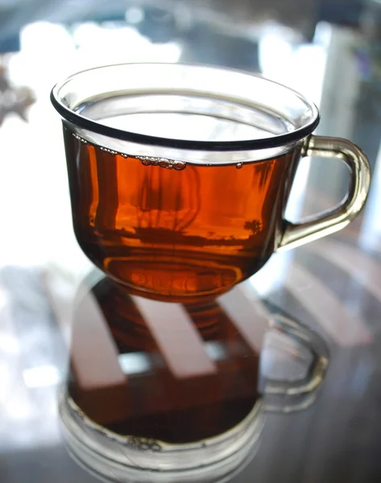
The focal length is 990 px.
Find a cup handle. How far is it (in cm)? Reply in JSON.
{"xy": [348, 203], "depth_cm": 34.8}
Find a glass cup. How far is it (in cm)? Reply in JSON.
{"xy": [192, 175], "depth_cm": 31.2}
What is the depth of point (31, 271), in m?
0.372
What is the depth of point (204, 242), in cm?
32.4
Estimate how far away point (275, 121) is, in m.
0.368
